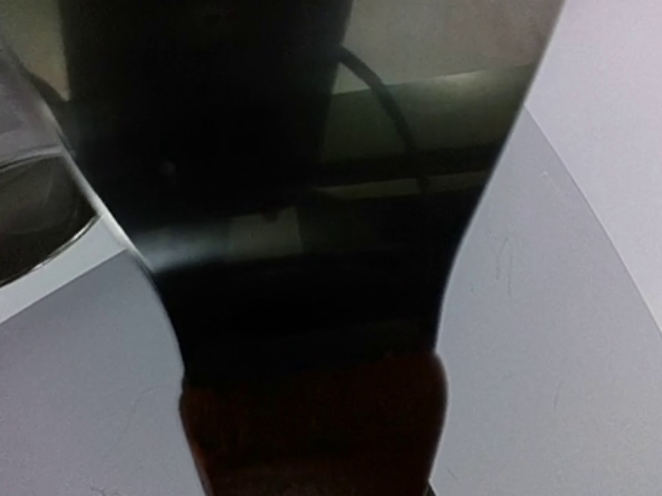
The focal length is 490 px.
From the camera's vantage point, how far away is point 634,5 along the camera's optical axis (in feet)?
1.386

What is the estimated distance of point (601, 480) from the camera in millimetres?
491

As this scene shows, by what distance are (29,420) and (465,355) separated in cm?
38.8

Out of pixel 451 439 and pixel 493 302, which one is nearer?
pixel 451 439

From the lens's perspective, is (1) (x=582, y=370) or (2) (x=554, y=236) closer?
(1) (x=582, y=370)

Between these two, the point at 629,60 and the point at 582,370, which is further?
the point at 582,370

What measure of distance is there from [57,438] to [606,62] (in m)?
0.661

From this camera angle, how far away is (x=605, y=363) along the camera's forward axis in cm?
54.3

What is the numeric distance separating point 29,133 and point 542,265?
0.553 metres

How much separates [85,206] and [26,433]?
264 millimetres

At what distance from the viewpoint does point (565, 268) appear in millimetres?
559

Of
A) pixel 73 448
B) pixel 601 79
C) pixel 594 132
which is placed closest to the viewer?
pixel 73 448

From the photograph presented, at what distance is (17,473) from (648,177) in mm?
713

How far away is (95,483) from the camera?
0.306 m

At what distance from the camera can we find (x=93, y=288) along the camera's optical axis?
344 mm

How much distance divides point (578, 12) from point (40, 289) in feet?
1.962

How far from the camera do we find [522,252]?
21.05 inches

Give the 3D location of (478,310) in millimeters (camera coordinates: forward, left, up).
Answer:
(485, -150, -65)

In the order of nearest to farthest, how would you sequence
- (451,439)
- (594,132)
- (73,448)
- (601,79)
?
(73,448) < (451,439) < (601,79) < (594,132)

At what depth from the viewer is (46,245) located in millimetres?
137

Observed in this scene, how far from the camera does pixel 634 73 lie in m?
0.468

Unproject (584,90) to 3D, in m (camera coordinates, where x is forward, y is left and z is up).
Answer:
(0.535, -0.316, 0.192)

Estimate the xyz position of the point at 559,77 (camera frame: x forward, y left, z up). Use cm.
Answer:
(55.2, -29.2, 21.2)
